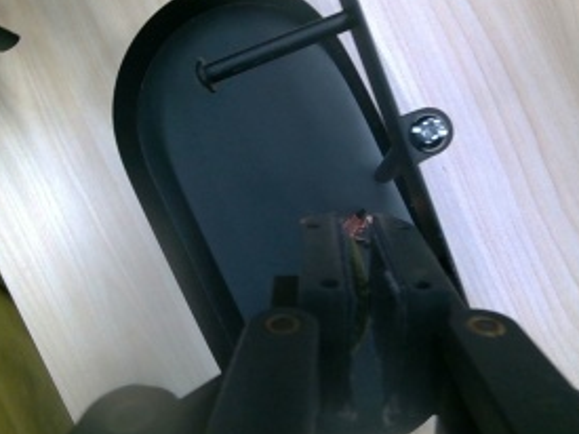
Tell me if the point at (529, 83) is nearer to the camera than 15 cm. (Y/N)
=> N
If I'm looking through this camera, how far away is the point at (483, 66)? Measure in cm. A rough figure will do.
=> Around 28 cm.
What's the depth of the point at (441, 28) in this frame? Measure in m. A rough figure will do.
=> Estimated at 0.28 m.
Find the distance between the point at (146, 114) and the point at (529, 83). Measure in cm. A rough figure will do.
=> It comes to 25 cm.
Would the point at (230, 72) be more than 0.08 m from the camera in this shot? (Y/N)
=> Y
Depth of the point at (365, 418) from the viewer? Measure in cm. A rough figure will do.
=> The depth is 29 cm.
